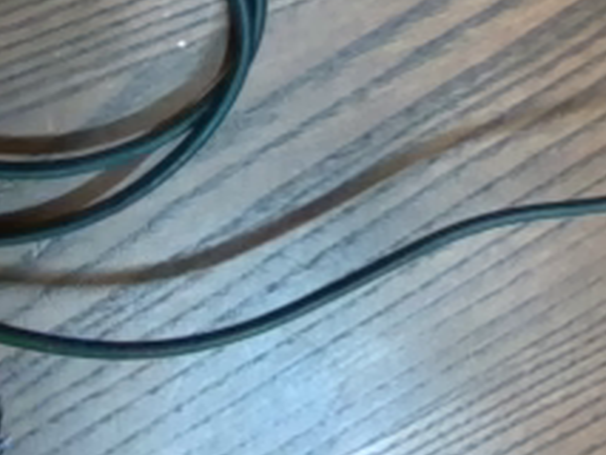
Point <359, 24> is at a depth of 211 mm.
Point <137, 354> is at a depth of 229 mm.
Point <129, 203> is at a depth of 213 mm.
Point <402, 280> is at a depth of 242 mm.
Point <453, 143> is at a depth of 229 mm.
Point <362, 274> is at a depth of 237 mm.
